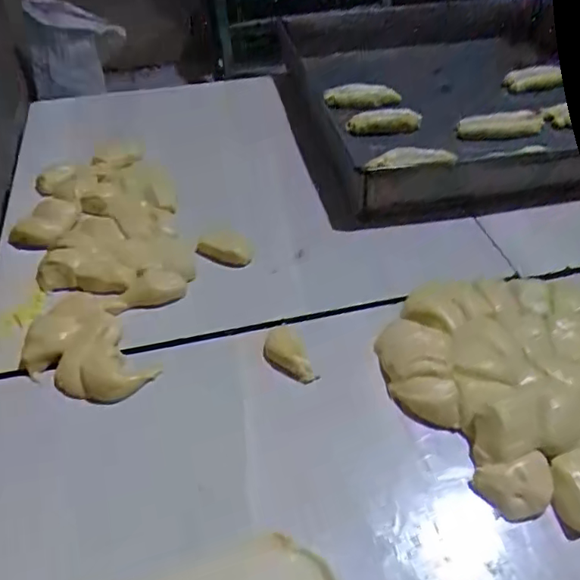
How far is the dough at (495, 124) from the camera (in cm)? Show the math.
Opposite edges: (456, 130), (544, 122)
Actual size ~ 11.5 cm
Size in the image = sqrt((544 - 456)**2 + (130 - 122)**2) = 88 px
Focal length ~ 520 px
Distance = focal length * actual size / size in the image = 520 * 11.5 / 88 = 68.0 cm
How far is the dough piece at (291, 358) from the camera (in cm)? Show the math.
Opposite edges: (276, 327), (304, 384)
Actual size ~ 5.3 cm
Size in the image = sqrt((304 - 276)**2 + (384 - 327)**2) = 64 px
Distance = focal length * actual size / size in the image = 520 * 5.3 / 64 = 43.1 cm
